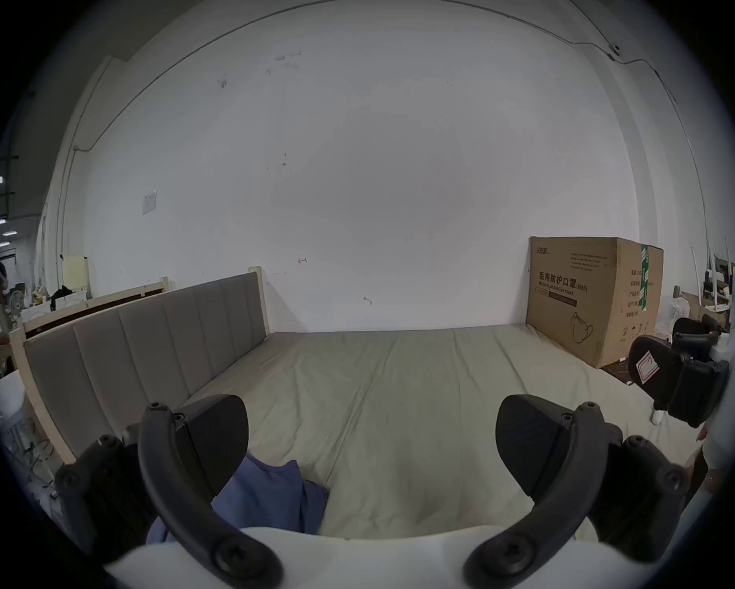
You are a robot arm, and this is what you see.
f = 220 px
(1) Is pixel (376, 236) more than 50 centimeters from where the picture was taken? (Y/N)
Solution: Y.
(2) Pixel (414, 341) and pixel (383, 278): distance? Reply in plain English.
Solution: Estimated: 34.6 centimeters.
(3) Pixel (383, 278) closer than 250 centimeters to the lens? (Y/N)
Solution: Y.
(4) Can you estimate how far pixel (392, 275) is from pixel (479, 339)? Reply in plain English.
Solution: Close to 52.2 centimeters.
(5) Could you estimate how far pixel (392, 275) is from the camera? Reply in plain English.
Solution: Estimated at 110.7 centimeters.
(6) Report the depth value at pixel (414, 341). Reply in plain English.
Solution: Approximately 99.0 centimeters.
